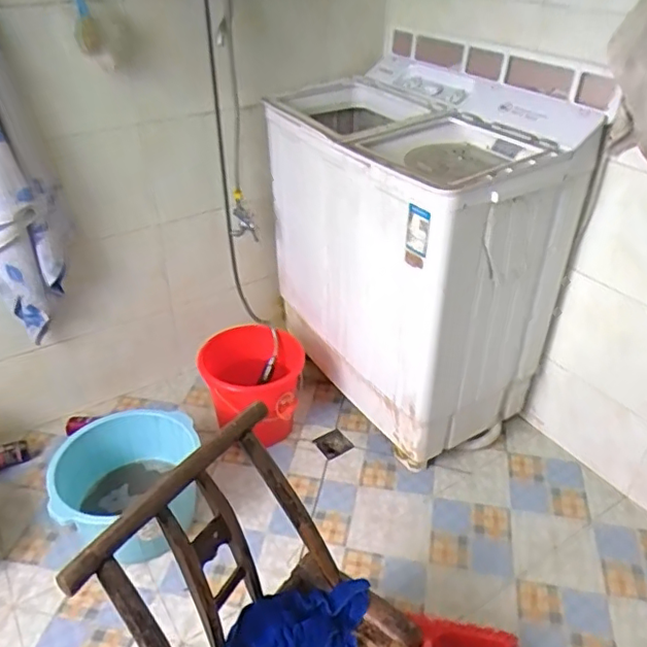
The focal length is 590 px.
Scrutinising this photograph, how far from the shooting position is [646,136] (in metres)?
1.212

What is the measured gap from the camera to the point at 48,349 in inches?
70.57

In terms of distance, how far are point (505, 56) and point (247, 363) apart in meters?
1.102

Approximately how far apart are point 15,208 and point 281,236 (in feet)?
2.506

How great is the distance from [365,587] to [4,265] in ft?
3.986

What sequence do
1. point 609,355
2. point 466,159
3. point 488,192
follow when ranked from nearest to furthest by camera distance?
point 488,192
point 466,159
point 609,355

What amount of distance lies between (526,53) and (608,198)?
37.6 cm

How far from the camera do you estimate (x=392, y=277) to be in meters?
1.410

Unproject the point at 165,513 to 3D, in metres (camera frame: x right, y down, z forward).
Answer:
(-0.233, 0.280, 0.868)

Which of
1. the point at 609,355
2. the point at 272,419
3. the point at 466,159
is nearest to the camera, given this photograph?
the point at 466,159

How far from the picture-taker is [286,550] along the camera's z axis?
152.2cm

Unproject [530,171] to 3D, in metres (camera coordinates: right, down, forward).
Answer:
(0.422, -0.310, 1.201)

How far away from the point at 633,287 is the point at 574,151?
12.93 inches

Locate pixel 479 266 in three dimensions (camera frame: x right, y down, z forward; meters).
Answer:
(0.343, -0.126, 1.293)

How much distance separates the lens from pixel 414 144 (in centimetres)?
140.7

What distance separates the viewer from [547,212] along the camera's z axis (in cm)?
132.0

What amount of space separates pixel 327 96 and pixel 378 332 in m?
0.719

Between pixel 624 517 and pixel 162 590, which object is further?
pixel 624 517

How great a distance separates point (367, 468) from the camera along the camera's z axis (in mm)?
1735

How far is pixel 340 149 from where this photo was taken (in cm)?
137.3

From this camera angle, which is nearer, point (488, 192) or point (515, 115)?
point (488, 192)

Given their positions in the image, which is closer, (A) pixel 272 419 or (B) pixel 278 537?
(B) pixel 278 537

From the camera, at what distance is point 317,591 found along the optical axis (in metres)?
1.108
